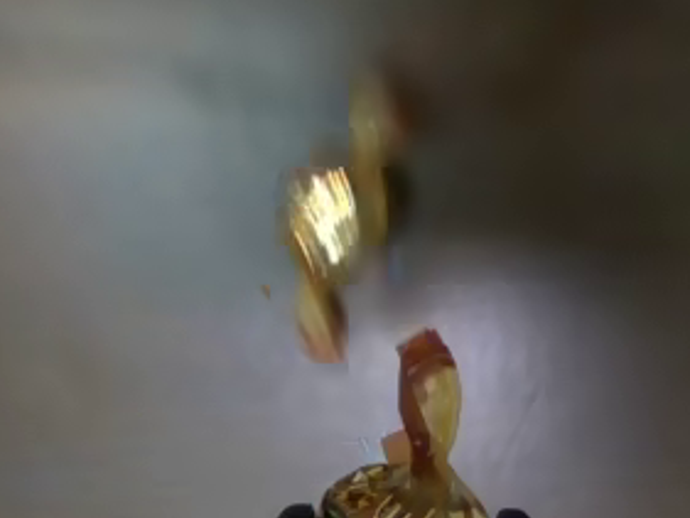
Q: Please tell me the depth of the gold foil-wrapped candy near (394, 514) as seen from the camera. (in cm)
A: 8.2
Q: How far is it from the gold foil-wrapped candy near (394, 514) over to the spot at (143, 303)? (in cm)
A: 10.8
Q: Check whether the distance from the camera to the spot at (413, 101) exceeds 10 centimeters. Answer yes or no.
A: Yes
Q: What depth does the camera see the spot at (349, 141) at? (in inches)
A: 6.4
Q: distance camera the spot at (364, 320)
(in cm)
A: 17.3
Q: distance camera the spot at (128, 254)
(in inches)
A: 6.8
